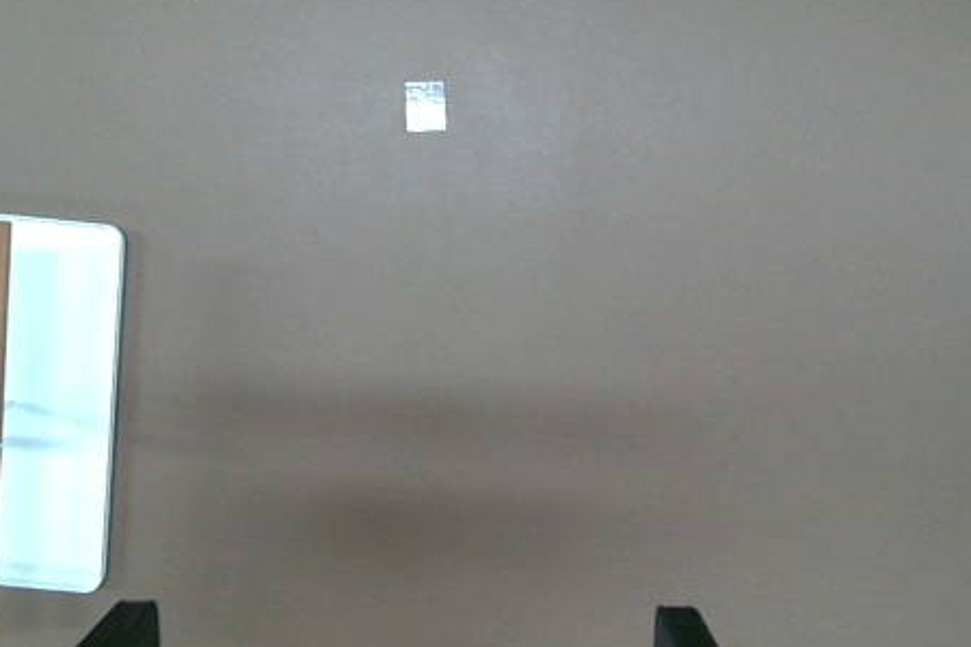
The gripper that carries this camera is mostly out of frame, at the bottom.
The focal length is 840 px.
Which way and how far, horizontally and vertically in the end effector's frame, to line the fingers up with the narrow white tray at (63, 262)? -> 24.4 centimeters left; 5.7 centimeters up
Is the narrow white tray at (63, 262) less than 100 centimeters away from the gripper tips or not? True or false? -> true
